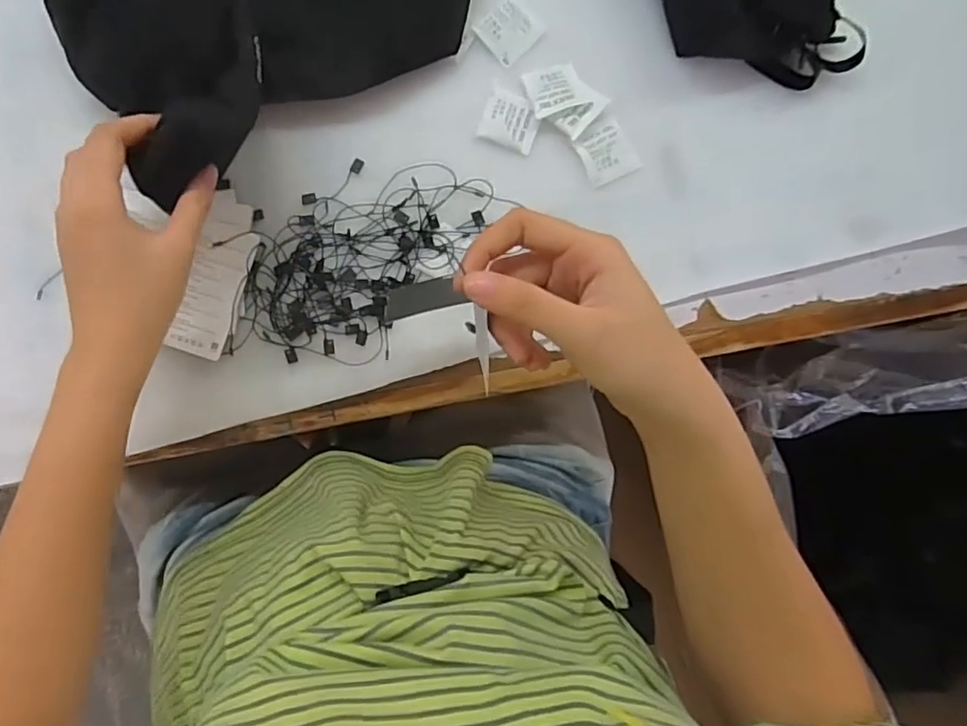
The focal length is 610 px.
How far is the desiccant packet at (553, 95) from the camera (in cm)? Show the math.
Edges: (534, 112), (594, 90)
Actual size ~ 4.6 cm
Apparent size = sqrt((594 - 534)**2 + (112 - 90)**2) = 64 px
Distance = focal length * actual size / apparent size = 610 * 4.6 / 64 = 43.8 cm
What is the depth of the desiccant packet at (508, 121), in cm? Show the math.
Edges: (483, 109), (538, 130)
Actual size ~ 4.2 cm
Apparent size = sqrt((538 - 483)**2 + (130 - 109)**2) = 59 px
Distance = focal length * actual size / apparent size = 610 * 4.2 / 59 = 43.4 cm
